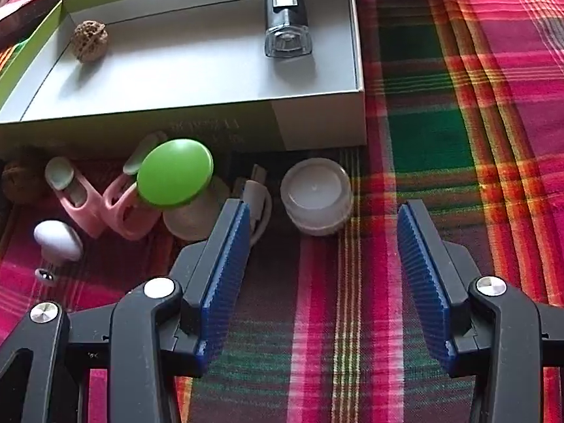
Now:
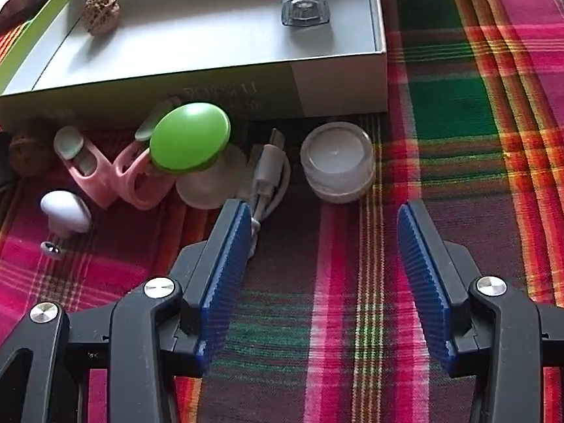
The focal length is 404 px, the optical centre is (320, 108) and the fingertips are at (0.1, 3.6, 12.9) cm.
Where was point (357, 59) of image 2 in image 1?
[335, 97]
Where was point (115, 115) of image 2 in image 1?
[104, 147]
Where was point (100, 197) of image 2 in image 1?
[91, 228]
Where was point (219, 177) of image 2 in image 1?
[203, 210]
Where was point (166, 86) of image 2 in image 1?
[152, 121]
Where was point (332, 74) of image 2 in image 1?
[311, 111]
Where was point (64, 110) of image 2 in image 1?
[54, 141]
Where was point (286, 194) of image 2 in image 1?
[267, 227]
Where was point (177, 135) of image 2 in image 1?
[163, 169]
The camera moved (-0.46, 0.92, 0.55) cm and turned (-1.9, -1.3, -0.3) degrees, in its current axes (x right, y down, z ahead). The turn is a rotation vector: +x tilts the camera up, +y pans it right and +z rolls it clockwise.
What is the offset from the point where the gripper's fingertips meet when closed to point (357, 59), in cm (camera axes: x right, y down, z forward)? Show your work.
Same point in image 1: (335, 97)
Lens distortion: small
With the camera's turn undone = (335, 97) rotated by (1.9, 1.3, 0.3) degrees = (344, 84)
Disparity in y = 84 − 59 = 25 px
Pixels from centre = 84 − 108 = -24 px
Depth = (focal length × move down − pixels from centre × move ahead) / disparity = (404 × 0.92 − (-24) × 0.55) / 25 = (371.68 − (-13.2)) / 25 = 384.88 / 25 = 15.4 cm
Right of the camera = (x − centre x) × depth / focal length = (357 − 320) × 15.4 / 404 = 1.4 cm
Down from the camera = (y − centre y) × depth / focal length = (59 − 108) × 15.4 / 404 = -1.9 cm
Offset = (right, down, depth) − fingertips = (1.4, -1.9, 15.4) − (0.1, 3.6, 12.9) = (1.3, -5.5, 2.5) cm
Between the fingers? no
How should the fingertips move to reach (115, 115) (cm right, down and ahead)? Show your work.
Same point in image 1: (104, 147)
Lens distortion: too large to triangulate
Depth ≈ 18.0 cm
Right of the camera ≈ -10.1 cm
Down from the camera ≈ 0.3 cm
Offset = (right, down, depth) − fingertips = (-10.1, 0.3, 18.0) − (0.1, 3.6, 12.9) = (-10.2, -3.3, 5.1) cm
Between the fingers? no
